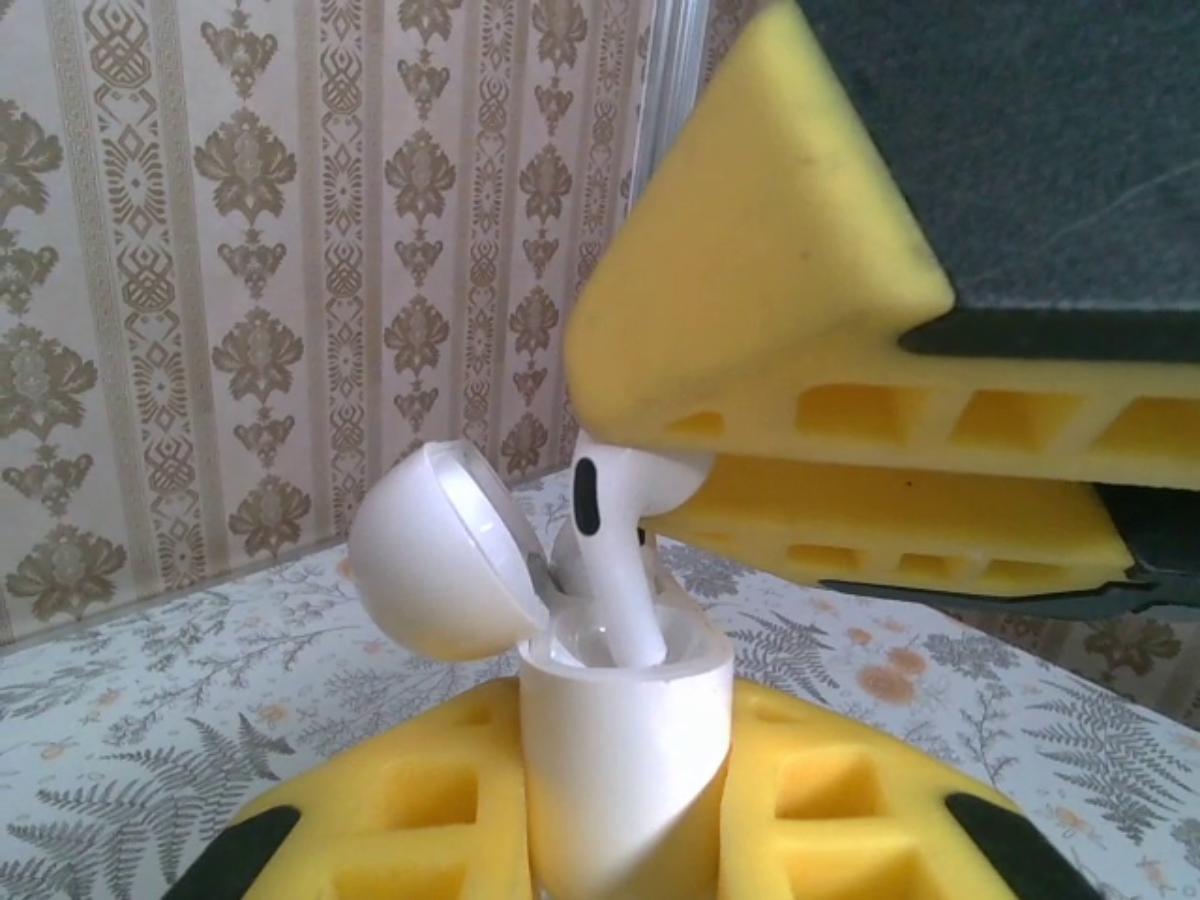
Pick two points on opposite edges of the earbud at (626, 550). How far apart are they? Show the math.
Real size ≈ 1.9 cm
Edge pixels: (609, 652), (644, 451)
Apparent size = sqrt((644 - 609)^2 + (652 - 451)^2) = 204 px
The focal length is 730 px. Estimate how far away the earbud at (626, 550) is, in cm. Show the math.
Distance from the camera = focal length * real size / apparent size = 730 * 1.9 / 204 = 6.8 cm
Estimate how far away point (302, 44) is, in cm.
49.8
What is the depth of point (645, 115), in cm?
75.7
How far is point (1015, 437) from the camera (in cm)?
5.8
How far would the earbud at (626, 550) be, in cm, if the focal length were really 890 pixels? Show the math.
Distance from the camera = focal length * real size / apparent size = 890 * 1.9 / 204 = 8.3 cm
